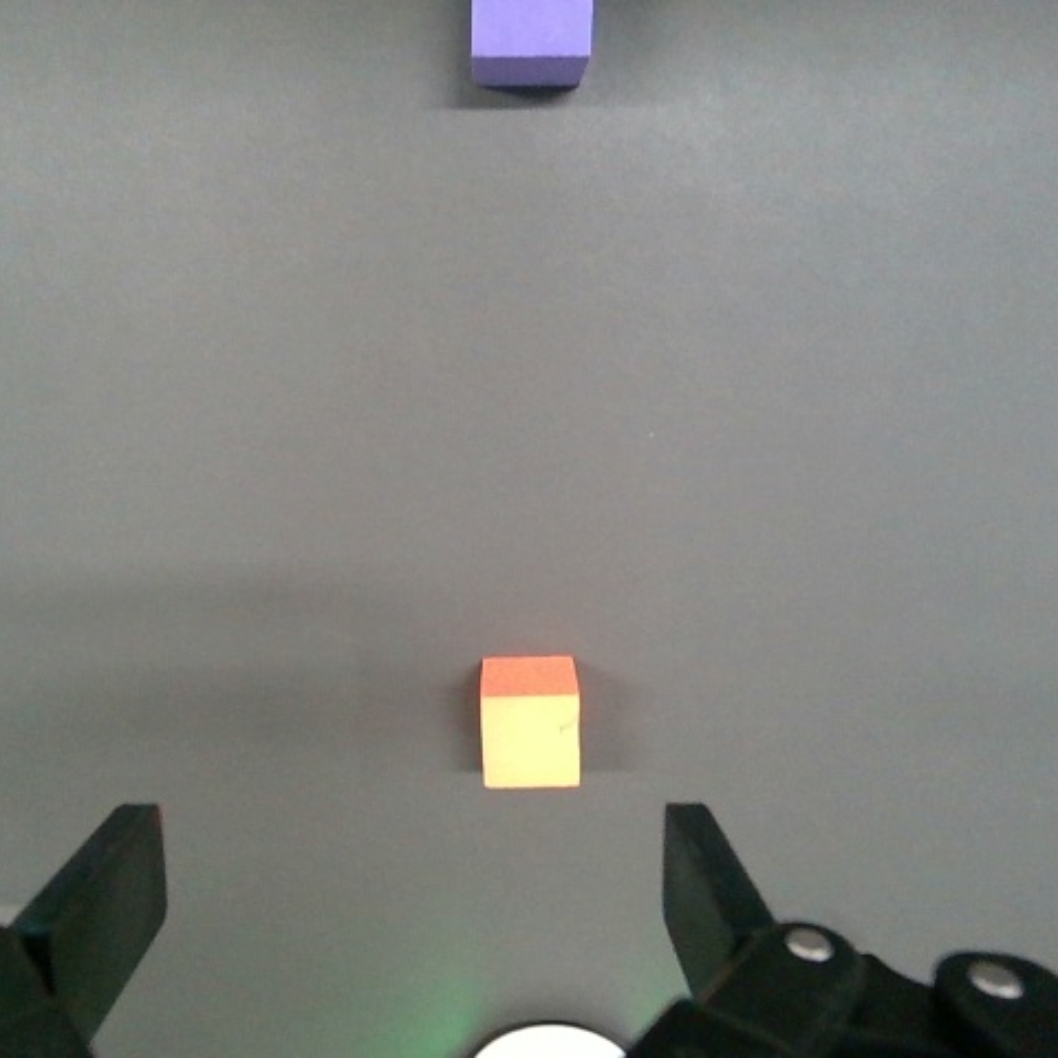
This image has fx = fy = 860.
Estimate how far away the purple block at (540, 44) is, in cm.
43.4
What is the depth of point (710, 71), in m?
0.481
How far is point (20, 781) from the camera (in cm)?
62.1
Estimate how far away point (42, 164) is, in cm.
51.4
